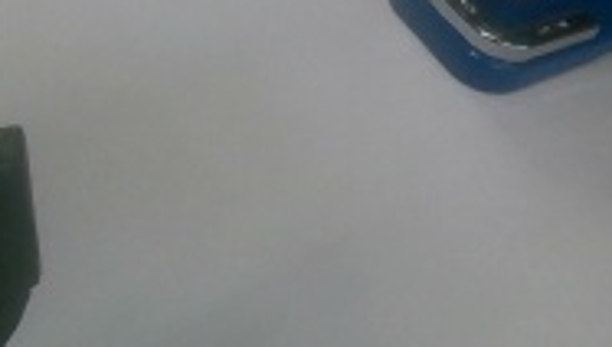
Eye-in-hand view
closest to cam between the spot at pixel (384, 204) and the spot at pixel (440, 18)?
the spot at pixel (384, 204)
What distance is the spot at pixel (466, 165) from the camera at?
20.7 cm
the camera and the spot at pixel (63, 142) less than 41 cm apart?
yes
